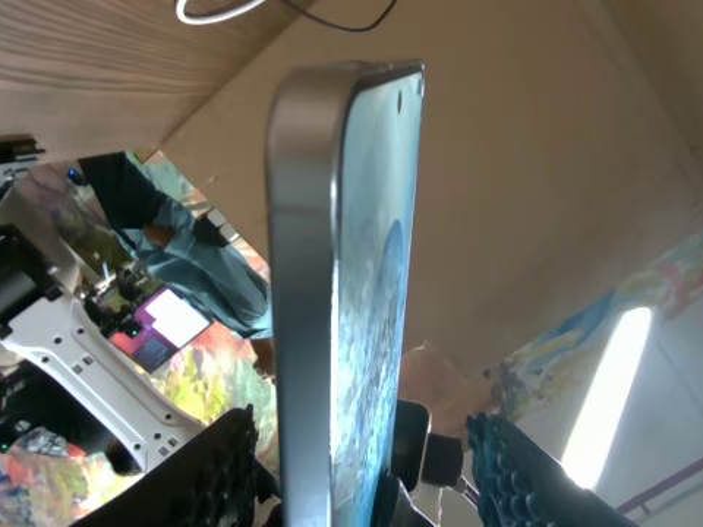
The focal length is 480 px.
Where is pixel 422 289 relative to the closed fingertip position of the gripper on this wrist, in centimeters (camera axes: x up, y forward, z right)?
(-1.9, 88.9, 14.5)

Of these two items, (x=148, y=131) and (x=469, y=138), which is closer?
(x=148, y=131)

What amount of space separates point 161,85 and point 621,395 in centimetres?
310.5

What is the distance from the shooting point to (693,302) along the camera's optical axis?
3.079m

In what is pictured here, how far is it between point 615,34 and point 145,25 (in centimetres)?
76.8

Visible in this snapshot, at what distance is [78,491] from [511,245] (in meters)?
2.936

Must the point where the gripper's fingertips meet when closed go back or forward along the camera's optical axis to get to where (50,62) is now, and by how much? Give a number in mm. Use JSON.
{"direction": "forward", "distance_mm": 351}

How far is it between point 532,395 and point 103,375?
346.5 cm

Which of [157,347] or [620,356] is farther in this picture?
[620,356]

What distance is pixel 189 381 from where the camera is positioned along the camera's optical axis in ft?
9.030

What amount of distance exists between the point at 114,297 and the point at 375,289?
2.247 m

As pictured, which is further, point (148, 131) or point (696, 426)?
point (696, 426)

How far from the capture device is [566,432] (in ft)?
10.544

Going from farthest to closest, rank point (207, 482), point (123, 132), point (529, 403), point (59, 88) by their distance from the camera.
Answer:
1. point (529, 403)
2. point (123, 132)
3. point (59, 88)
4. point (207, 482)

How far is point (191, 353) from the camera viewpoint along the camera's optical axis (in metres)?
2.701

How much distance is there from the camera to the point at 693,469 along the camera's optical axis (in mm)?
2704

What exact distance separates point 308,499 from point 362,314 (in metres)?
0.026

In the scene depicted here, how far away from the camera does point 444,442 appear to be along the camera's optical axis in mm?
223

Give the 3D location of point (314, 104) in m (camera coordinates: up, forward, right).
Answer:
(0.015, 0.044, -0.003)

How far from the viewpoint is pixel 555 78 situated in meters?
0.843

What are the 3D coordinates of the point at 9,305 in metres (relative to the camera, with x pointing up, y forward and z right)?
(-0.036, 0.419, -0.293)

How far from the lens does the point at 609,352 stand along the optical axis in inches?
117.78

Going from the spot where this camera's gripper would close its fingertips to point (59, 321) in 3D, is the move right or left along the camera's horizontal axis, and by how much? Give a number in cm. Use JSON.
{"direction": "left", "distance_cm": 26.0}

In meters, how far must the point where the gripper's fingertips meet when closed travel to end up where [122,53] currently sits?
0.559

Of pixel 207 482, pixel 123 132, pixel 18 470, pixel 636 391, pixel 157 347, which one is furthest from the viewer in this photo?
pixel 636 391

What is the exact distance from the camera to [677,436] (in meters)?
2.824

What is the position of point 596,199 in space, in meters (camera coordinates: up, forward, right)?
(0.125, 0.908, 0.483)
